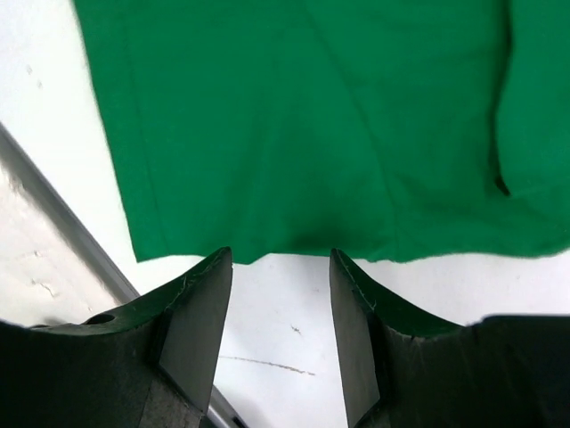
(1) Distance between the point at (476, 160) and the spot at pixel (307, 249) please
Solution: about 11.6 centimetres
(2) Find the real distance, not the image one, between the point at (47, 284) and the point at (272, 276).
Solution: about 15.5 centimetres
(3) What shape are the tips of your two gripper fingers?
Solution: They taper to narrow, roughly pointed tips.
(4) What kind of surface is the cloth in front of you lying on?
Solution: It is lying on a white surface with a few dark marks on it.
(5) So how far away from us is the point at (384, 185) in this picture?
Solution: about 21.1 centimetres
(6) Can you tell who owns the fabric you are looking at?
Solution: No, I can't tell from the photo who owns the fabric.
